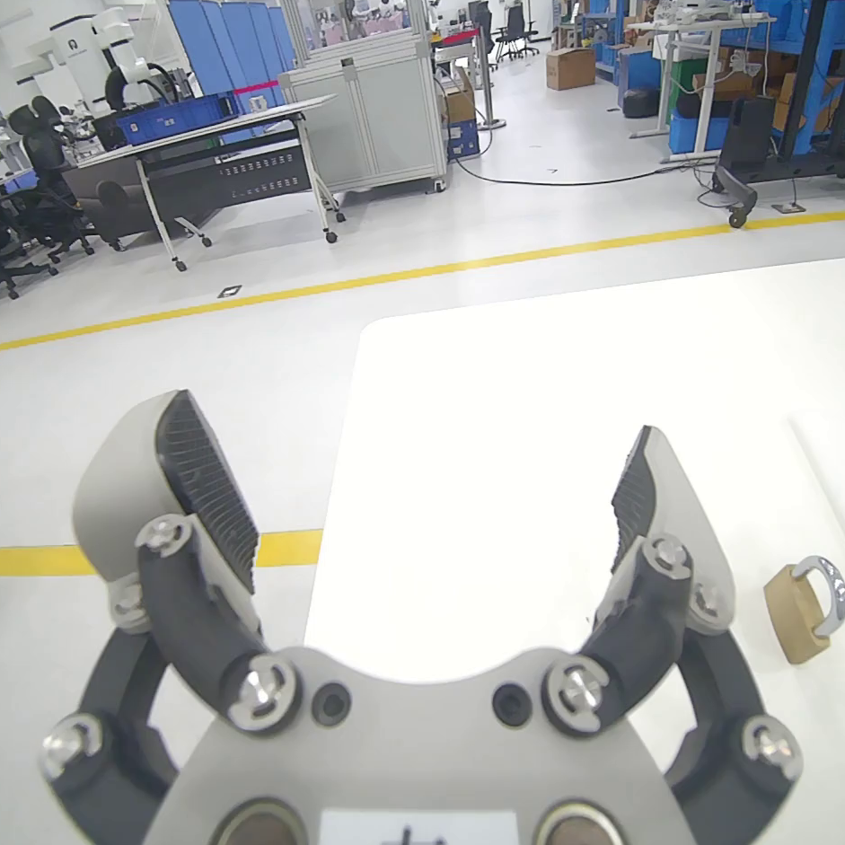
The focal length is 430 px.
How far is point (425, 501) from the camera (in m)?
0.340
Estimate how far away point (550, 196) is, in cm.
260.4
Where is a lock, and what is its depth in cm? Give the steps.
Pixel: (801, 613)
Opposite edges: (792, 563), (826, 648)
Apparent size = sqrt((826 - 792)^2 + (648 - 563)^2) = 92 px
Physical size ≈ 4.4 cm
Depth = focal length * physical size / apparent size = 430 * 4.4 / 92 = 20.6 cm
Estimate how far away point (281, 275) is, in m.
2.456
